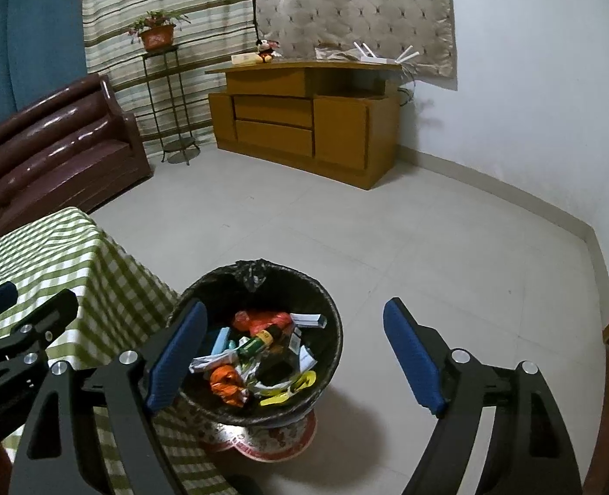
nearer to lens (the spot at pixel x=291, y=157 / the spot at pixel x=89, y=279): the spot at pixel x=89, y=279
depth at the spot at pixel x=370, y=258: 1.05 metres
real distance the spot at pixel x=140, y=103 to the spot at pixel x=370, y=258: 2.23 metres
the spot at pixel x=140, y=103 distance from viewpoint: 1.74 metres
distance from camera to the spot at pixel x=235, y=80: 1.46 metres
